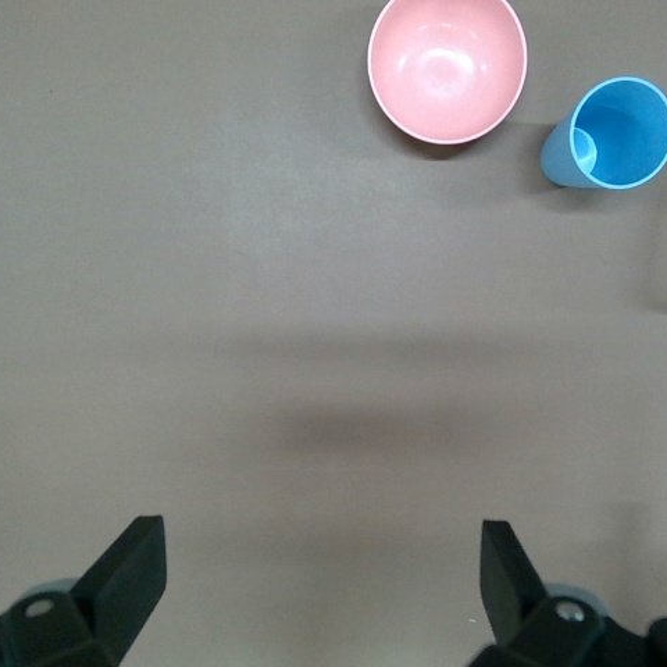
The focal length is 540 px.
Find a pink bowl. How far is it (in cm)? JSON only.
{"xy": [448, 59], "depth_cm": 48.4}
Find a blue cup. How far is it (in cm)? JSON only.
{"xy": [614, 142], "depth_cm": 48.2}
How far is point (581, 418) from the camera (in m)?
0.558
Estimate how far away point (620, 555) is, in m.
0.584
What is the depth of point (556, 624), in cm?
10.1
